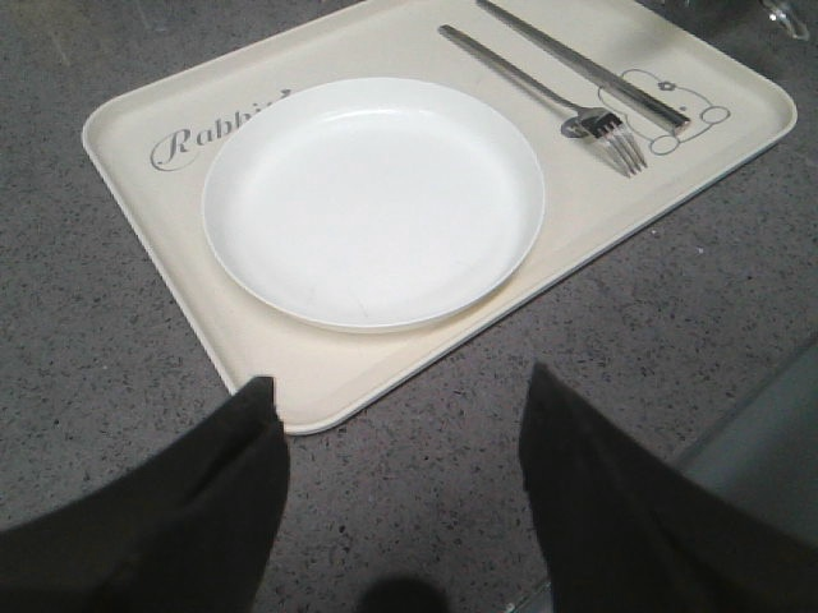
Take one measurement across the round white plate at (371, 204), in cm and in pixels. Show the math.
Actual size ≈ 18.1 cm
Opposite edges: (203, 204), (543, 204)
Size in pixels = 543 − 203 = 340 px
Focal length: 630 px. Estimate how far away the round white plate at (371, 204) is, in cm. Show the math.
Depth = focal length × actual size / size in pixels = 630 × 18.1 / 340 = 33.5 cm
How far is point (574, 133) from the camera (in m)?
0.389
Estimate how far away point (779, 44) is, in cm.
43.8
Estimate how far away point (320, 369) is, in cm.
29.5
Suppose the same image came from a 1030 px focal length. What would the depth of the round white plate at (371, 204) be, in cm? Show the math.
Depth = focal length × actual size / size in pixels = 1030 × 18.1 / 340 = 54.8 cm
